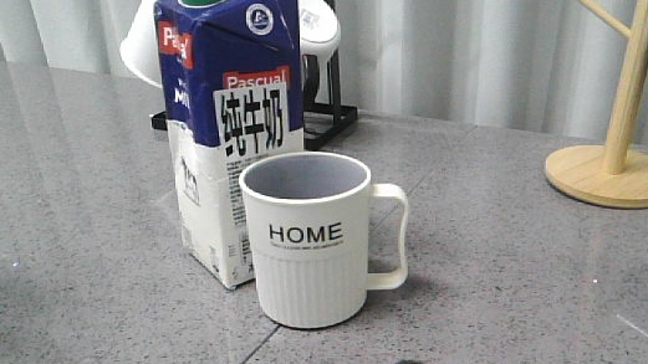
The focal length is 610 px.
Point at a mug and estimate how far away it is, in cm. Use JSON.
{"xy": [311, 241], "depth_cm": 36.8}
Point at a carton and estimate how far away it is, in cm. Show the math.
Pixel: (226, 136)
Endpoints: (168, 132), (304, 124)
Size in pixels = sqrt((304 - 168)^2 + (132 - 124)^2) = 136 px
Real size ≈ 9.2 cm
Depth = focal length * real size / size in pixels = 610 * 9.2 / 136 = 41.3 cm
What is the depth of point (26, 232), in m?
0.514
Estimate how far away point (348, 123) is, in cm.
75.2
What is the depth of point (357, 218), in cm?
37.8
